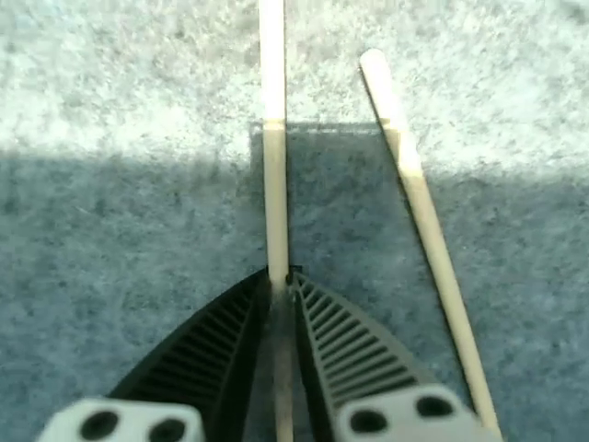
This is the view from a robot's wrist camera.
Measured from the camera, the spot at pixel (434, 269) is 12 centimeters away.
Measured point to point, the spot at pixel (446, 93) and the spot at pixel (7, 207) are 12 centimeters apart.
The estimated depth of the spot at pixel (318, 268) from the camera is 12 centimeters.
